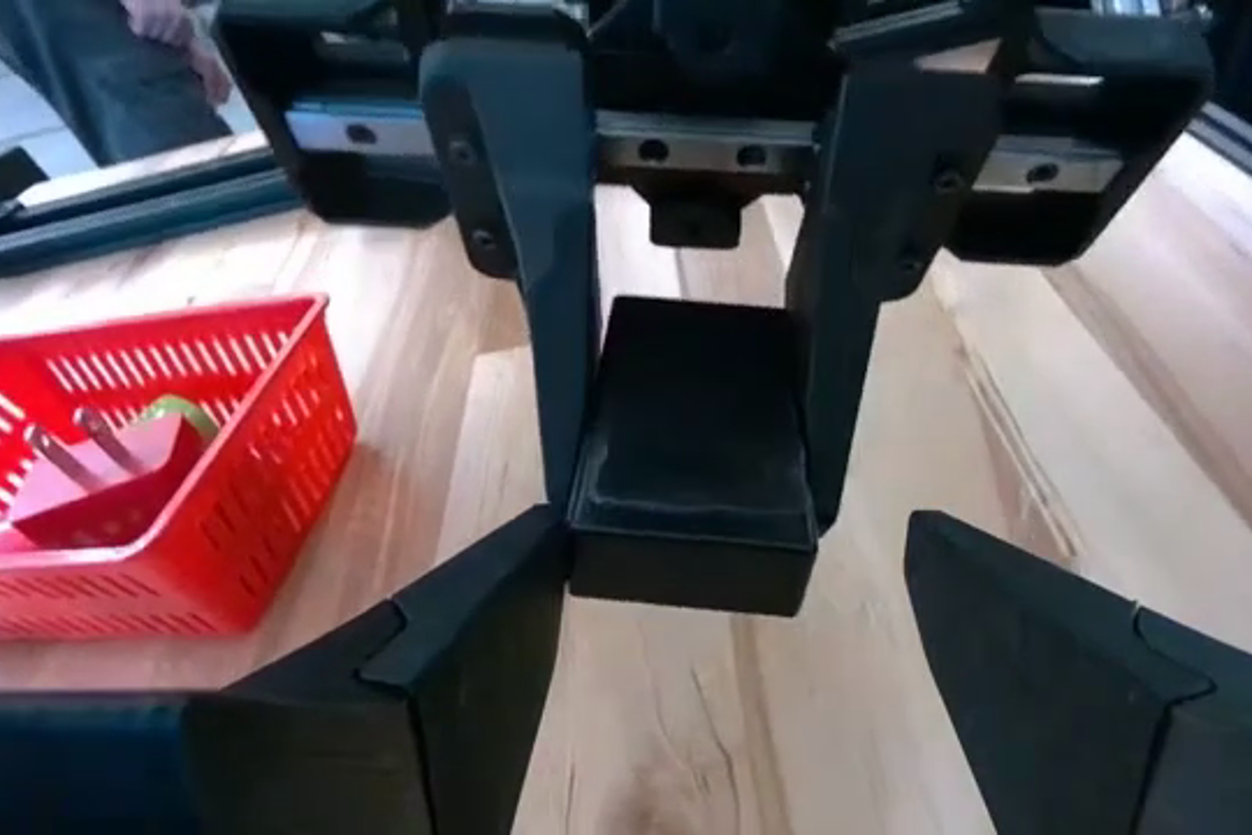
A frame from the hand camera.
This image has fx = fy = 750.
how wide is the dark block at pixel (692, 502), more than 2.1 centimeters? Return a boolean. true
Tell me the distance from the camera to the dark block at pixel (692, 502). Its depth is about 10.4 centimeters.
